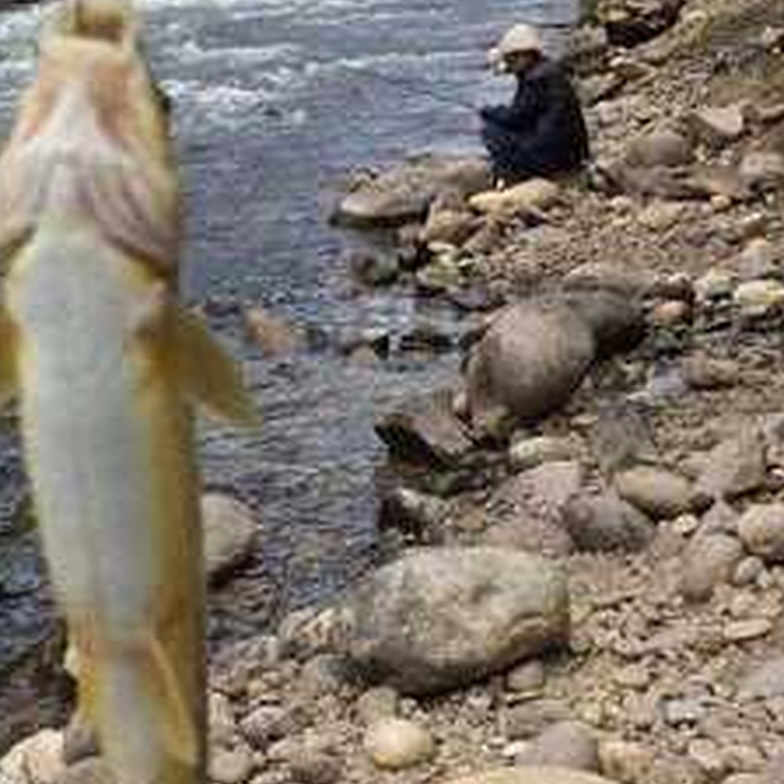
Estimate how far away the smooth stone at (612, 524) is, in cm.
613.7
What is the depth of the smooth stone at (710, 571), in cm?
553.7
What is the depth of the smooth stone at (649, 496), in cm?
620.3
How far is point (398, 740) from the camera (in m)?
4.93
